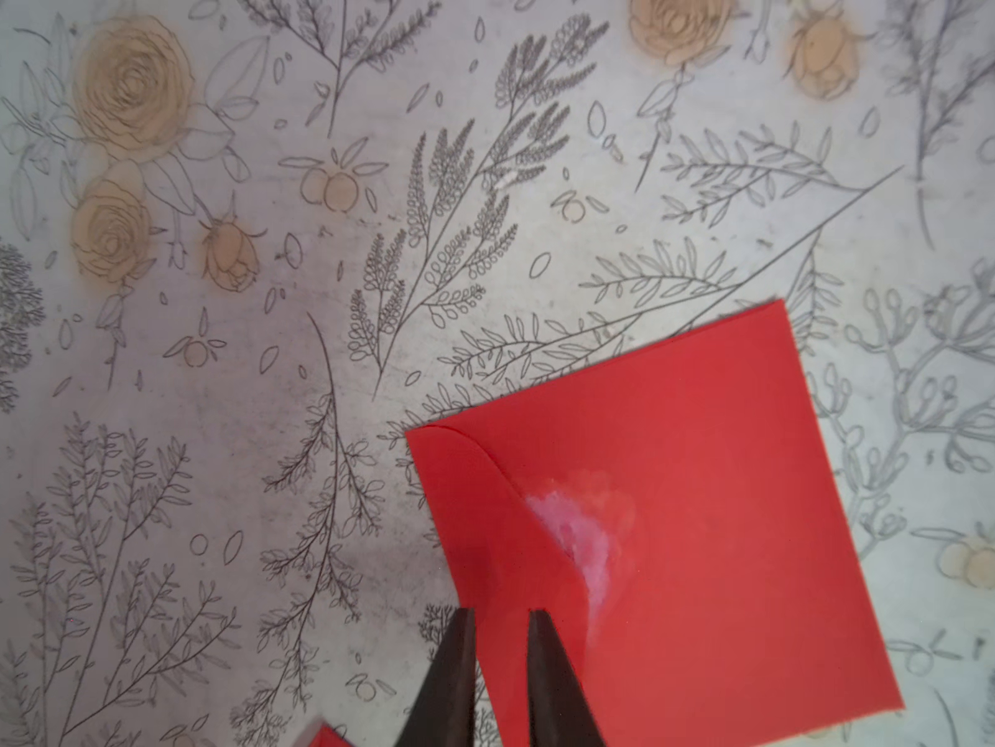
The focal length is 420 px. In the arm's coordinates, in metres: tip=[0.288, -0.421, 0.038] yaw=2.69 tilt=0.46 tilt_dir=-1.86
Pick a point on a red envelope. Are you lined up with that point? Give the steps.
Red envelope: at (632, 493)
Spot straight below the gripper: (518, 575)
Error right in the image ≈ 0.031 m
Error up in the image ≈ 0.023 m
Image right, in the arm's axes = (cos(yaw), sin(yaw)) = (cos(2.69), sin(2.69)) = (-0.900, 0.436)
Image up, in the arm's axes = (-sin(yaw), cos(yaw)) = (-0.436, -0.900)
Move = error right × image right + error up × image up = 0.031 × (-0.900, 0.436) + 0.023 × (-0.436, -0.900) = (-0.038, -0.007) m
Goal = tip + move = (0.288, -0.421) + (-0.038, -0.007) = (0.250, -0.428) m
Distance to move = √((-0.038)² + (-0.007)²) = 0.039 m
Lined up (within 0.02 m)? 0.039 ≥ 0.02, so no
